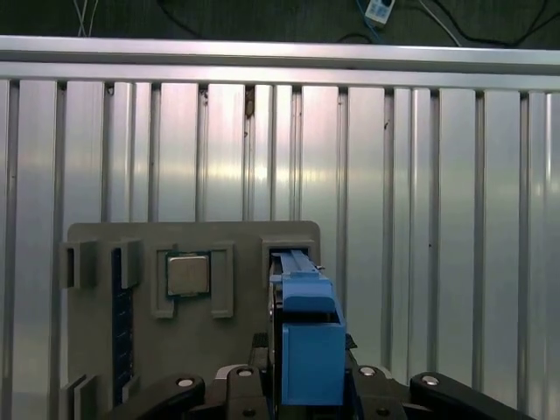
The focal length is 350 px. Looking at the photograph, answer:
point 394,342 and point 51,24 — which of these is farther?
point 51,24

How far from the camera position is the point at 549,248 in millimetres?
299

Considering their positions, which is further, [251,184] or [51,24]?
[51,24]

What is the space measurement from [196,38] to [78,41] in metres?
0.950

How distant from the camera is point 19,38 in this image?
0.292 m

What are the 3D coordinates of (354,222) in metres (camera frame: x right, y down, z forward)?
(0.065, 0.007, 0.297)

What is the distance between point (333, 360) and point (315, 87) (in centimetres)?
24.2

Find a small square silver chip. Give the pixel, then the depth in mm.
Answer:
(188, 274), 275 mm

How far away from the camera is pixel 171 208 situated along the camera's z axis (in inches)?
11.53

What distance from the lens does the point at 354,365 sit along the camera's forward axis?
11.9 cm

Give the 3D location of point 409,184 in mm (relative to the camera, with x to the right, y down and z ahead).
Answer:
(113, -26, 299)

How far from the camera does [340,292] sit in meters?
0.296

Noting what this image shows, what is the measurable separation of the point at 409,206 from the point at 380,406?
0.758 feet

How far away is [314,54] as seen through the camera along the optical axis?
296 mm

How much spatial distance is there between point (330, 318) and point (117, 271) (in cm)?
19.8

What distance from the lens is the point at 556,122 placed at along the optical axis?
302 mm

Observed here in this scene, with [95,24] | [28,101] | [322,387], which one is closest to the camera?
[322,387]

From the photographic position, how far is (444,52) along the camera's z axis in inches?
11.72
